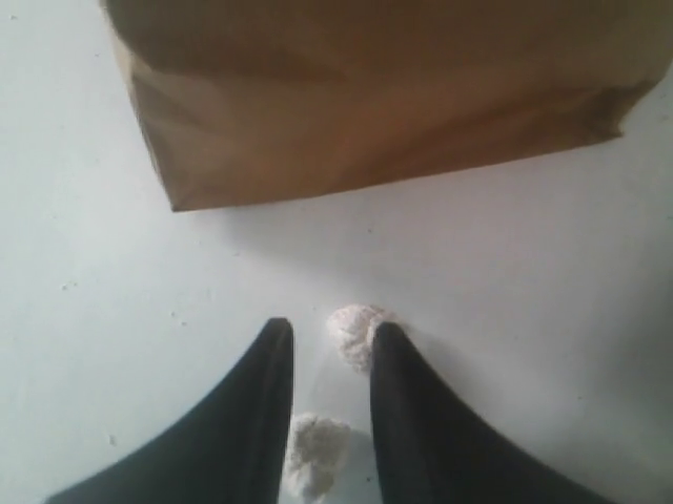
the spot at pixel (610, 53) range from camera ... 4.9 inches
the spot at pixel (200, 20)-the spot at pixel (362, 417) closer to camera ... the spot at pixel (200, 20)
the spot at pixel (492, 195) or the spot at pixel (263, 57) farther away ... the spot at pixel (492, 195)
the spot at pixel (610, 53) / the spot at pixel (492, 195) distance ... 1.9 inches
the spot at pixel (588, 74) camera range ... 5.2 inches
